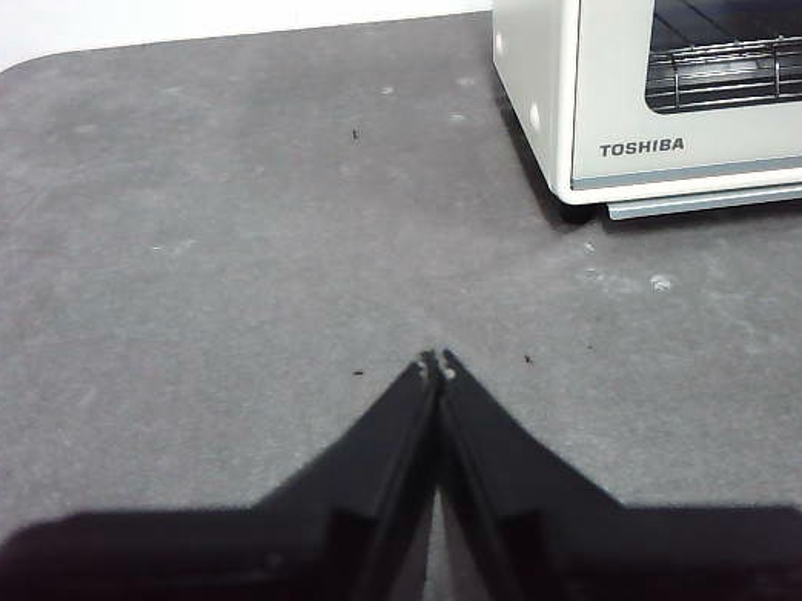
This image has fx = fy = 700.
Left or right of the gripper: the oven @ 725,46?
Right.
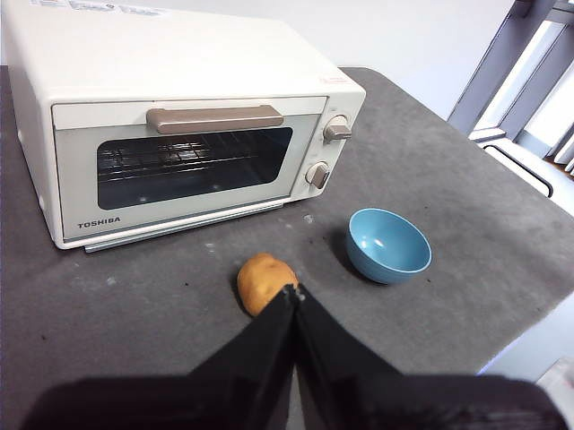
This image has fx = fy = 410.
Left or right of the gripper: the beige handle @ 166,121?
Left.
